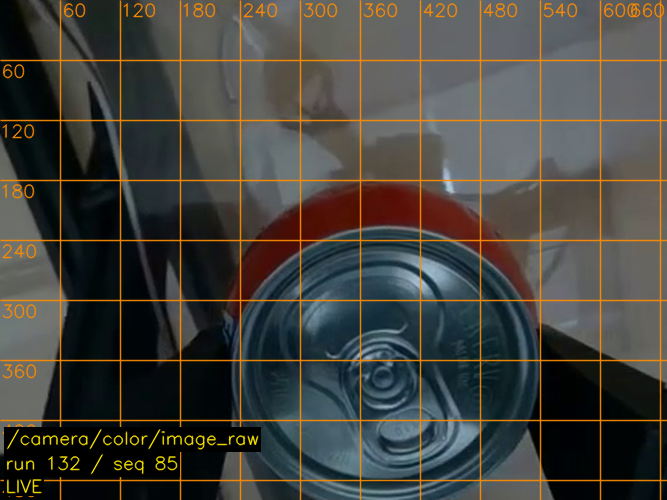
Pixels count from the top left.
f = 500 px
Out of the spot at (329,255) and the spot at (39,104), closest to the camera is the spot at (329,255).
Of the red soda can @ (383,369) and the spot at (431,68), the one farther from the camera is the spot at (431,68).
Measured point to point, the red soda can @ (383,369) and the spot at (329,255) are 23mm apart.
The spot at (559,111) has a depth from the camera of 206mm.
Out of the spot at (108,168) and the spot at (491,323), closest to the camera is the spot at (491,323).
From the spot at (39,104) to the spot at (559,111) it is 221mm.
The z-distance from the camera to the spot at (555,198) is 213mm.
